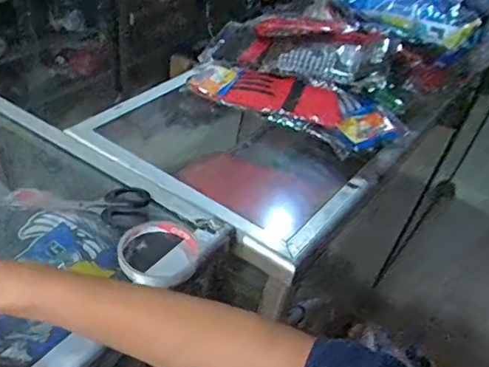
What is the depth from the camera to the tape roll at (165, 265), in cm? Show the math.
Edges: (116, 254), (200, 254)
Real span across the view ≈ 8.5 cm
Span in pixels = 200 − 116 = 84 px
Focal length ≈ 520 px
Distance = focal length × real span ÷ span in pixels = 520 × 8.5 ÷ 84 = 52.6 cm
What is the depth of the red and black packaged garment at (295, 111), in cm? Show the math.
Edges: (203, 66), (384, 144)
Real span across the view ≈ 29.7 cm
Span in pixels = √((384 − 203)² + (144 − 66)²) = 197 px
Distance = focal length × real span ÷ span in pixels = 520 × 29.7 ÷ 197 = 78.4 cm
